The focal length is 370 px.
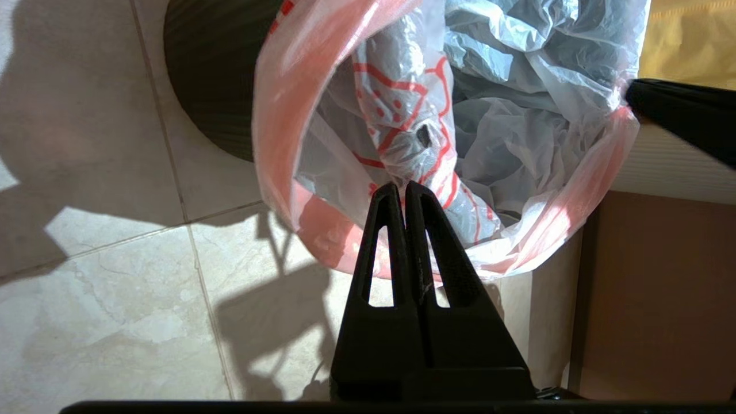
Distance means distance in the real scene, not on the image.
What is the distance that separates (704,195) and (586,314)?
630 mm

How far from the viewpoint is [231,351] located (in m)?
0.396

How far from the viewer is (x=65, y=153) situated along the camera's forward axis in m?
0.277

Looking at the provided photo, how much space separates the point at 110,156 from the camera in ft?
0.971

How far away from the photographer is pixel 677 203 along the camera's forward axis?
99.4cm

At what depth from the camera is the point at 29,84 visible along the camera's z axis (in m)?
0.258

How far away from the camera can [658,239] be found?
104.2 cm

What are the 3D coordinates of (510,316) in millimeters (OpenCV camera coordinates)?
(344, 250, 899)

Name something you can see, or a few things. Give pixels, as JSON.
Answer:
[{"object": "small round black plastic bin", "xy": [213, 86]}]

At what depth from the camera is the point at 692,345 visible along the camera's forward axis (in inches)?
40.36

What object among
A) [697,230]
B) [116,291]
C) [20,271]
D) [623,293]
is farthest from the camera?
[623,293]

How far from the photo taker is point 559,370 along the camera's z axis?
1.233 meters

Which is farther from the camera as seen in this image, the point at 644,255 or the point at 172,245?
the point at 644,255

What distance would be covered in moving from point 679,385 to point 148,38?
4.804 ft

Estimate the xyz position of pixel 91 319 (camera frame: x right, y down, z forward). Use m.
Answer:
(-0.227, 0.088, 0.304)

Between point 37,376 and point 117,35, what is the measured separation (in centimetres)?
26.9

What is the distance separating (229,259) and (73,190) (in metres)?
0.143

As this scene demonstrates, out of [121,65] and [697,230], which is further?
[697,230]
